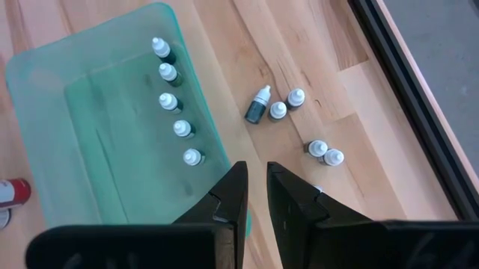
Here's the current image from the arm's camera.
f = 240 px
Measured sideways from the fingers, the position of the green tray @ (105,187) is 7 inches left.
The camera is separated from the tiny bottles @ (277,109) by 10 inches.
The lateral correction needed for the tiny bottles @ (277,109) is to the right.
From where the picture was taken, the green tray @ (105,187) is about 12 inches away.
